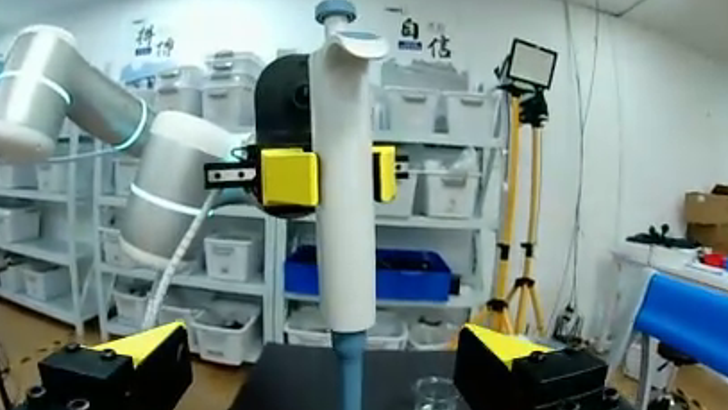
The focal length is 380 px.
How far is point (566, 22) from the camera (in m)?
2.250
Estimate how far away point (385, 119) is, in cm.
199.6
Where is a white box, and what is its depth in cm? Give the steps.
Position in the image: (233, 253)
Endpoints: (233, 231), (233, 280)
Span in the image = 280 − 231 = 49 px
Physical span ≈ 26.9 cm
Distance from the camera = focal length × physical span ÷ span in the image = 380 × 26.9 ÷ 49 = 208.6 cm
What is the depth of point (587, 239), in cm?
229.3
